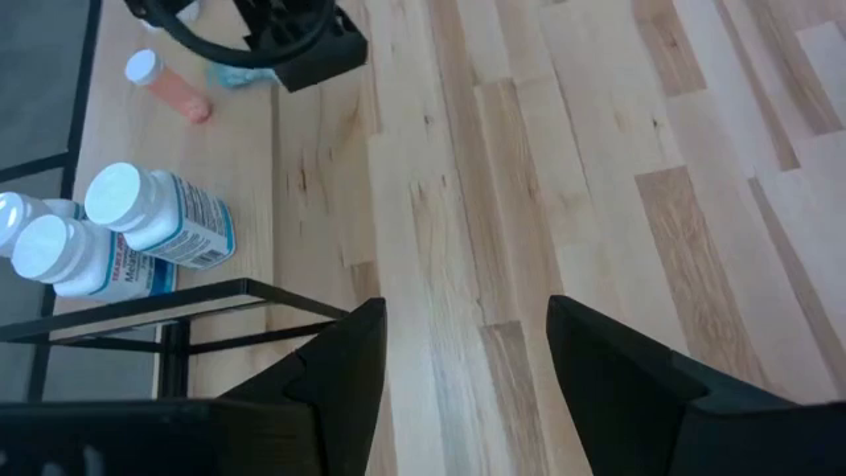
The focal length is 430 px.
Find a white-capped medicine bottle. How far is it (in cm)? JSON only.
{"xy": [172, 220], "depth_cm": 26.0}
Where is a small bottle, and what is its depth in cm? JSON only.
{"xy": [148, 72], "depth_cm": 30.5}
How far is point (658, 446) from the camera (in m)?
0.06
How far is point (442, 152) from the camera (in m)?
0.47
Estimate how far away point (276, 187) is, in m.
0.33
